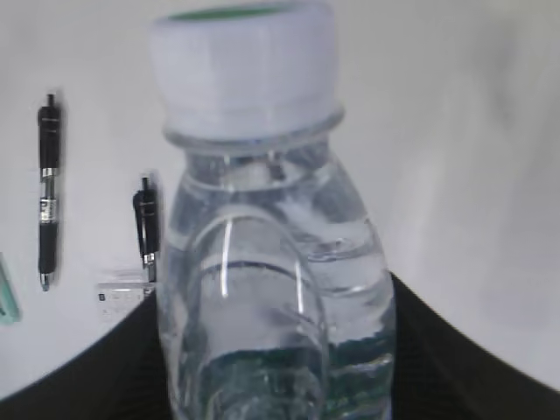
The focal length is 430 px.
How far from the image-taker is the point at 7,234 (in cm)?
33.9

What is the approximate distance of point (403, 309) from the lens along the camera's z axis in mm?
93

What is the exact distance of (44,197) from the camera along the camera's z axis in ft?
1.029

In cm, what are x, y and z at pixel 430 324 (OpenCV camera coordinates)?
(3.0, 2.7, 8.8)

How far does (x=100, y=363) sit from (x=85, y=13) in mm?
281

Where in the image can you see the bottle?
(270, 262)

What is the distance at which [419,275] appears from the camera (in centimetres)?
25.7

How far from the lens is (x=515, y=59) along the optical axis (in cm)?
22.6

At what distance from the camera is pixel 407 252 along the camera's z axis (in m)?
0.257

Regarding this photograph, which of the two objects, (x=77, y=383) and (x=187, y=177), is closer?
(x=77, y=383)

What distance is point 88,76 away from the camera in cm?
29.7

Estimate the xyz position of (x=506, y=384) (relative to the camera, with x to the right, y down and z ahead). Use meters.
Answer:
(0.035, 0.030, 0.068)

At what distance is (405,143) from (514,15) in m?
0.083

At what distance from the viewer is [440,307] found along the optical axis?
0.843ft

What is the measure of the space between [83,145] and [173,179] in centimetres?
7.3

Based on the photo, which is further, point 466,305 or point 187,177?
point 187,177

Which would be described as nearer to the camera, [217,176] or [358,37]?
[358,37]

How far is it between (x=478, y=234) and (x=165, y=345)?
0.672 feet
